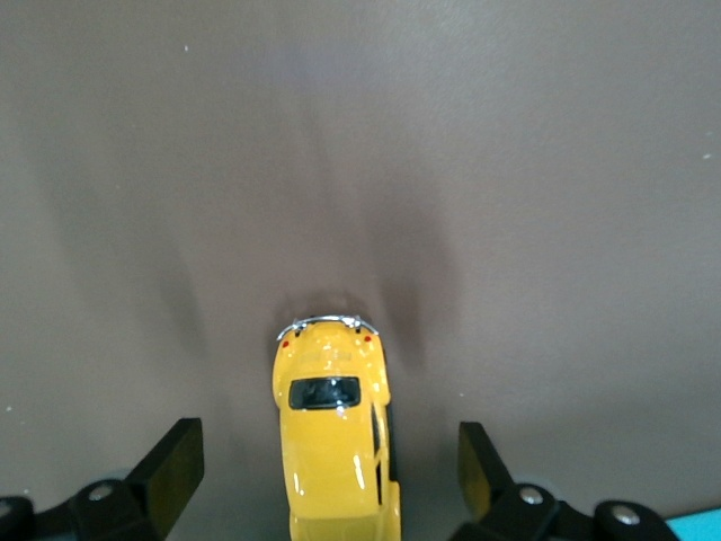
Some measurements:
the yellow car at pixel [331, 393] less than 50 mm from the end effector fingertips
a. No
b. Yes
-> b.
